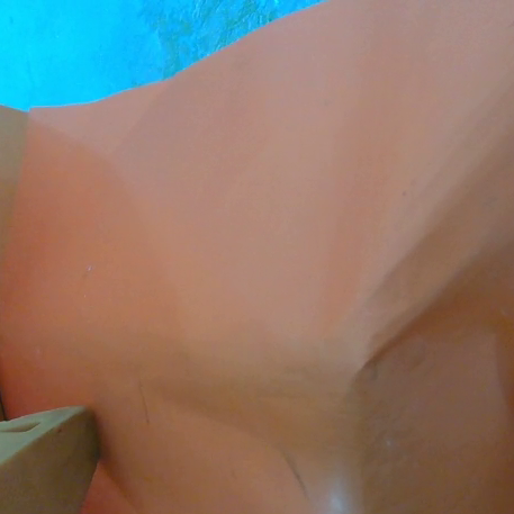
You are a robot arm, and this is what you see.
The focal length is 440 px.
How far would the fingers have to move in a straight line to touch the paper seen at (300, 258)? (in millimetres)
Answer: Distance is 40 millimeters.
